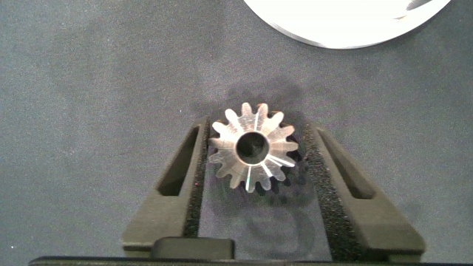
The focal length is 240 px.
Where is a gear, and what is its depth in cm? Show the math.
Position in the image: (252, 144)
Endpoints: (216, 147), (297, 147)
Size in pixels = 297 - 216 = 81 px
Actual size ~ 3.8 cm
Distance from the camera = focal length * actual size / size in pixels = 240 * 3.8 / 81 = 11.3 cm
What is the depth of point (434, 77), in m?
0.13
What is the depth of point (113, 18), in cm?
12.7
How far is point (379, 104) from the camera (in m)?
0.14
